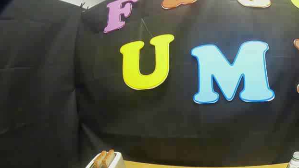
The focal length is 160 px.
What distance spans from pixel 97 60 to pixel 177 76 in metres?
0.575

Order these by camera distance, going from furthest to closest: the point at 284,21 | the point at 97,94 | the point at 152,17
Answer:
the point at 97,94
the point at 152,17
the point at 284,21

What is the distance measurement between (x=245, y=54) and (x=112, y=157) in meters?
0.805

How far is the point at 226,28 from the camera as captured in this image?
2.285 ft

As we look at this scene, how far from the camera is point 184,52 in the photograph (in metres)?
0.776

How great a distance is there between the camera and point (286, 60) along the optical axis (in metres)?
0.555

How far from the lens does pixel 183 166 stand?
72.2 centimetres

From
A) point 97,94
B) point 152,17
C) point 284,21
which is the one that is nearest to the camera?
point 284,21

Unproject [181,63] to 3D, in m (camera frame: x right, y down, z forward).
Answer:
(0.153, -0.122, 0.777)

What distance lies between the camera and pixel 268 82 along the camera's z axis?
58.8 cm

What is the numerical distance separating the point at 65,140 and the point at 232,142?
1067mm

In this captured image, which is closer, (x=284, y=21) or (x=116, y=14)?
(x=284, y=21)

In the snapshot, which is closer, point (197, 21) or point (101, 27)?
point (197, 21)

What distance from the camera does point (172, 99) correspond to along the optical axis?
30.70 inches

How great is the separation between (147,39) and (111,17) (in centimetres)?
41.4

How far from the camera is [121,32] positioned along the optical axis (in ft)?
3.173

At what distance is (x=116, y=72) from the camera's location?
94.1 cm

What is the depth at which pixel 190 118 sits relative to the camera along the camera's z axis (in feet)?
2.401

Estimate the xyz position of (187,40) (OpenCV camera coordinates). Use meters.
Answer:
(0.177, -0.260, 0.775)

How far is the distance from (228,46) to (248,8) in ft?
1.038

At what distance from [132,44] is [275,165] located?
1.098 metres

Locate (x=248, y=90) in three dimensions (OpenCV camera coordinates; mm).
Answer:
(447, 17, 623)

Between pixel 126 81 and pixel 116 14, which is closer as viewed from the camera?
pixel 126 81
